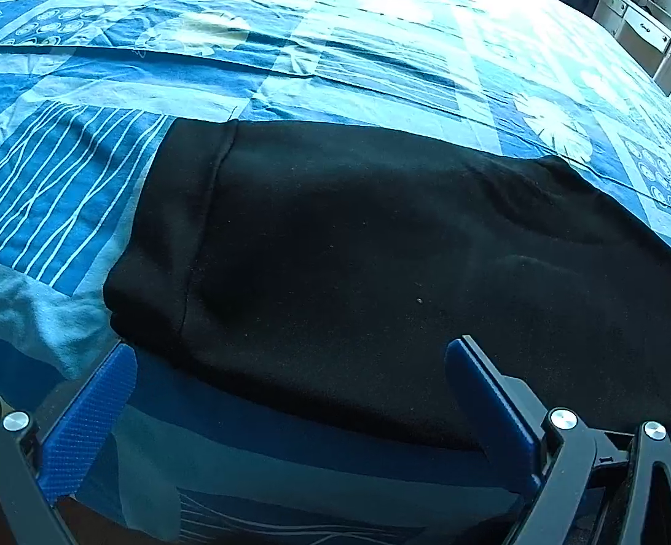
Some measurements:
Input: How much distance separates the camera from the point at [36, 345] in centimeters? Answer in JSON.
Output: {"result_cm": 14.8}
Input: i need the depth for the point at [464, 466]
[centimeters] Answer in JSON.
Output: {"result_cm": 16.3}
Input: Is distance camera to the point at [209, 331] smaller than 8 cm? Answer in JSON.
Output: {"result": false}
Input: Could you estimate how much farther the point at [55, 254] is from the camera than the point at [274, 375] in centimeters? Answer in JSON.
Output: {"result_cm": 2.5}
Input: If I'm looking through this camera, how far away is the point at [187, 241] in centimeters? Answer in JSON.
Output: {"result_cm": 16.5}
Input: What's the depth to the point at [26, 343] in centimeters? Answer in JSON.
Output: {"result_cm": 14.8}
